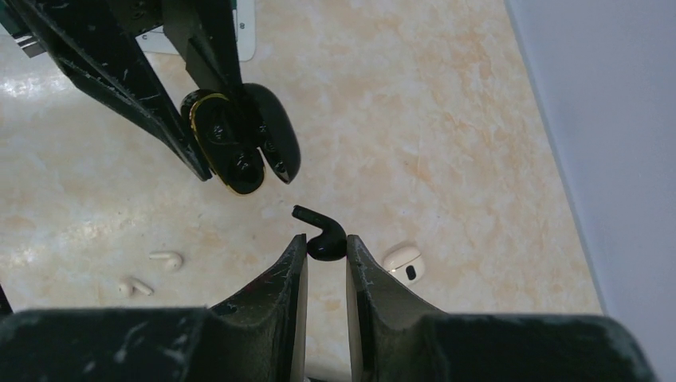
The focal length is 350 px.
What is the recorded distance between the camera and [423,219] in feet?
1.515

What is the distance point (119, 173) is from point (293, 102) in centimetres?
20.0

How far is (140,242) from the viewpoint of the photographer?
1.138 feet

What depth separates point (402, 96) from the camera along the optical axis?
460 mm

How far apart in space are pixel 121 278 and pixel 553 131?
638 mm

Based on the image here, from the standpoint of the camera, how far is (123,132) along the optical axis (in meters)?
0.346

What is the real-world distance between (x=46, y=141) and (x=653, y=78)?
69.2 cm

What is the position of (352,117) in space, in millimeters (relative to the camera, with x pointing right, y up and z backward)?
(18, 96, -434)

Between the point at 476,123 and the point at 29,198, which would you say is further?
the point at 476,123

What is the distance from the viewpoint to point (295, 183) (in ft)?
1.326

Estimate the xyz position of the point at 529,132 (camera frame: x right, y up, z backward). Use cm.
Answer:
(30.0, 9.6, -53.7)

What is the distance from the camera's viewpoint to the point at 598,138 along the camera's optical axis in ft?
1.686

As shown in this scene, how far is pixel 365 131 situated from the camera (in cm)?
43.9

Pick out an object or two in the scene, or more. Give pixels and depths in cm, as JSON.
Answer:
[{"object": "black earbud", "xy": [322, 235], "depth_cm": 14.5}]

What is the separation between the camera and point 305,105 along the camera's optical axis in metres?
0.414

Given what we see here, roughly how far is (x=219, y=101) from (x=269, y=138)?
26mm

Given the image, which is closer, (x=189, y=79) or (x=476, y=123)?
(x=189, y=79)

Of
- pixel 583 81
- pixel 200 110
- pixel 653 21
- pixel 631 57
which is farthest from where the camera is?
pixel 583 81
